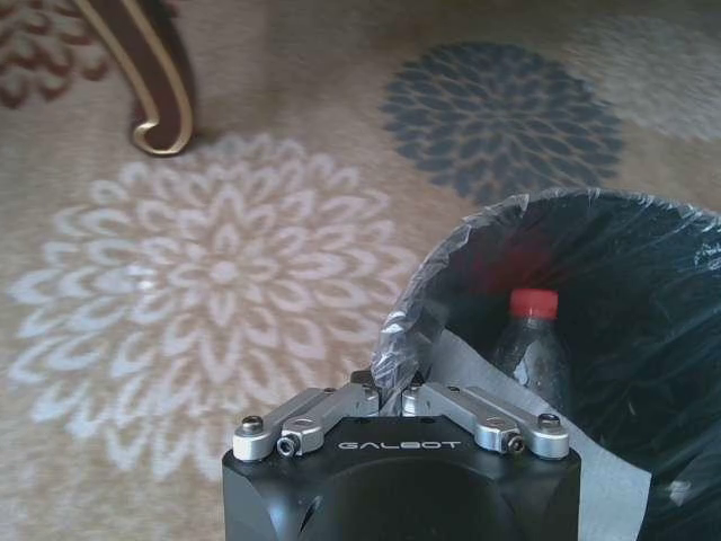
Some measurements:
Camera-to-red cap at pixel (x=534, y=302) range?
Close to 9.7 inches.
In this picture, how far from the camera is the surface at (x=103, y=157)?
Approximately 23.2 inches.
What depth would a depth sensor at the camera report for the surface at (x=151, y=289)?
I'd estimate 19.8 inches.
